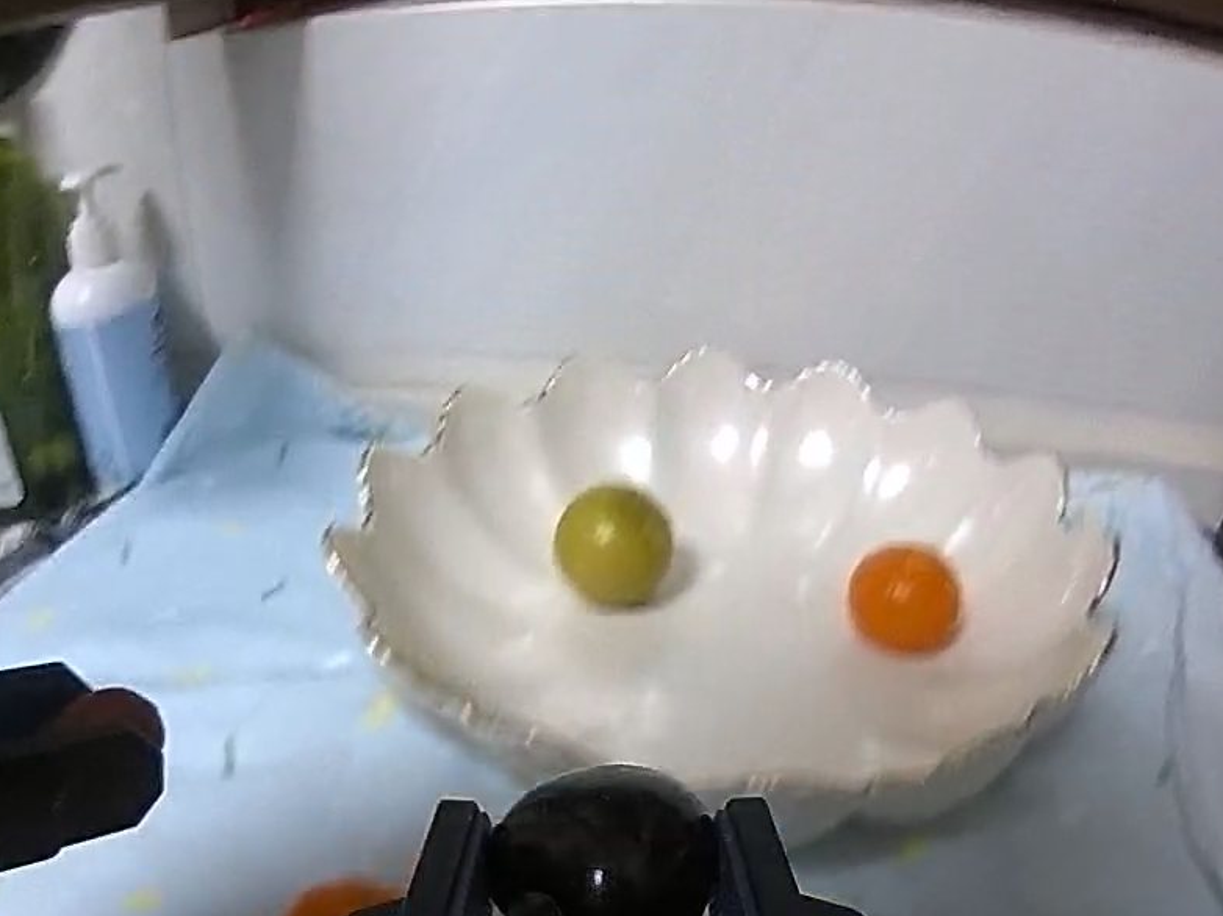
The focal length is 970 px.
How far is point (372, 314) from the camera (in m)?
0.495
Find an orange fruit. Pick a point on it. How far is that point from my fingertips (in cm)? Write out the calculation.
Where the fingertips would meet: pixel (608, 833), depth: about 12.9 cm
Orange fruit: pixel (903, 594), depth: about 34.9 cm
Forward = object depth - fingertip depth = 34.9 - 12.9 = 22.0 cm
Right of the fingertips: about 11.2 cm
Down from the fingertips: about -2.6 cm
Total distance = sqrt(forward^2 + right^2 + down^2) = sqrt(22.0^2 + 11.2^2 + (-2.6)^2) = 24.8 cm
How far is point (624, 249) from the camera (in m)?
0.453
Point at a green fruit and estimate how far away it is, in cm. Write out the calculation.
Position in the image: (616, 538)
Edge pixels: (613, 483), (613, 607)
Size in pixels = 607 - 483 = 124 px
True size: about 4.8 cm
Distance = focal length * true size / size in pixels = 970 * 4.8 / 124 = 37.5 cm
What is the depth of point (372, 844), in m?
0.295
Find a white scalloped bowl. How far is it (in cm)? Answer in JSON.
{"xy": [738, 687], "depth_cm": 35.1}
